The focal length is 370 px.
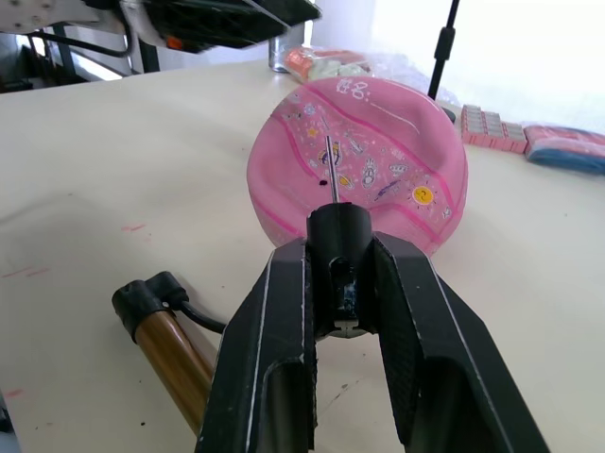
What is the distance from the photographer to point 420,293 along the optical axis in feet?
0.224

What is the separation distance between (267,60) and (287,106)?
0.683 m

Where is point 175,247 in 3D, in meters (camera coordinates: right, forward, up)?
(-0.115, 0.337, -0.022)

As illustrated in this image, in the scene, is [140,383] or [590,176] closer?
[140,383]

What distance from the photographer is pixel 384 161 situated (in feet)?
0.920

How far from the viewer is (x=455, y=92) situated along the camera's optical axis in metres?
0.720

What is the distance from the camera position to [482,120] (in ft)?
2.032

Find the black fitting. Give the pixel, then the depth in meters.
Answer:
(337,226), 0.091 meters

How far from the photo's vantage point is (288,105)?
0.998ft

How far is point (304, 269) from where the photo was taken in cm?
8.0

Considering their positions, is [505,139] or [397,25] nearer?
[505,139]

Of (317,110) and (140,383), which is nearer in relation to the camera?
(140,383)

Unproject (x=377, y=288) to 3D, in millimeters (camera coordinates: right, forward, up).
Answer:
(18, 87, -15)

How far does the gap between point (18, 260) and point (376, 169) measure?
1.006 feet

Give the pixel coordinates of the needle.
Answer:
(331,169)

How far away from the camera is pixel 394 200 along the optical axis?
23.9 centimetres

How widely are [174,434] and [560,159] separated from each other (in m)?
0.569

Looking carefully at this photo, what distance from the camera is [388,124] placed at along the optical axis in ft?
0.923

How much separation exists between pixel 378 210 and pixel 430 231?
0.037 m
